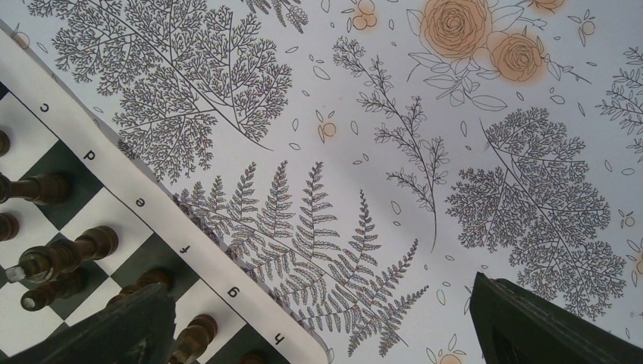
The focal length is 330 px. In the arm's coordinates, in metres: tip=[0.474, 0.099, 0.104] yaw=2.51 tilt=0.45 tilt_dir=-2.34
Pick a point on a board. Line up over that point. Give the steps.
Board: pixel (61, 145)
Going straight down, the gripper lands at: (321, 244)
Error right in the picture ≈ -0.146 m
Error up in the picture ≈ 0.057 m
Picture right, in the arm's axes = (cos(yaw), sin(yaw)) = (cos(2.51), sin(2.51)) = (-0.807, 0.590)
Picture up, in the arm's axes = (-sin(yaw), cos(yaw)) = (-0.590, -0.807)
Move = error right × picture right + error up × picture up = -0.146 × (-0.807, 0.590) + 0.057 × (-0.590, -0.807) = (0.084, -0.132) m
Target = tip + move = (0.474, 0.099) + (0.084, -0.132) = (0.558, -0.033) m
Length of the move = √(0.084² + (-0.132)²) = 0.156 m
Lined up before the move (within 0.02 m)? 0.156 ≥ 0.02, so no
